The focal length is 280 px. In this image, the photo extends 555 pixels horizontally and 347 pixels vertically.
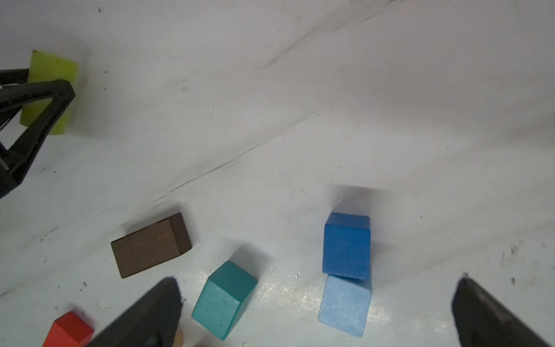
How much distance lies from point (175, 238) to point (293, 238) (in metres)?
0.093

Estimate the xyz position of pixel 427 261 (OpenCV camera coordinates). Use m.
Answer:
(0.106, 0.057, 0.195)

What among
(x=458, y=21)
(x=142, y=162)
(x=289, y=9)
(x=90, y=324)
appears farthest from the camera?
(x=90, y=324)

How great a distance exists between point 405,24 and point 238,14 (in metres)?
0.130

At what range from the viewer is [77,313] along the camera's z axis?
300 millimetres

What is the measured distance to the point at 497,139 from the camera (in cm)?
17.0

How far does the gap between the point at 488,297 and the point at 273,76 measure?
18.4cm

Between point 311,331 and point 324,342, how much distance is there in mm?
12

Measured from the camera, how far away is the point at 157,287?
0.097 m

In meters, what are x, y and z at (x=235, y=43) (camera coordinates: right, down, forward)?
(-0.033, -0.099, 0.222)

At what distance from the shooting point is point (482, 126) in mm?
172

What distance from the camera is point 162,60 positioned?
0.245 m

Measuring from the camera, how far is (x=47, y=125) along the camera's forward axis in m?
0.240

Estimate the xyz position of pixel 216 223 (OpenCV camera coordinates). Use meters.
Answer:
(-0.048, 0.036, 0.246)

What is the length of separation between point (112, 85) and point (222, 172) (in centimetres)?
12.6

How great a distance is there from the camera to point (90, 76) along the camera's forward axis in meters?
0.270

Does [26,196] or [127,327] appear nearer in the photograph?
[127,327]

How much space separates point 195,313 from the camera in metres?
0.224

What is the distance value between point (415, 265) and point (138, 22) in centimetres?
28.9

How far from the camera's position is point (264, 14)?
0.212 meters

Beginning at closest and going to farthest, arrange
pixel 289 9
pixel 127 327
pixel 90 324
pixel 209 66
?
pixel 127 327 → pixel 289 9 → pixel 209 66 → pixel 90 324

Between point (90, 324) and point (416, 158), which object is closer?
point (416, 158)

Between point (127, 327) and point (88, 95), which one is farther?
point (88, 95)
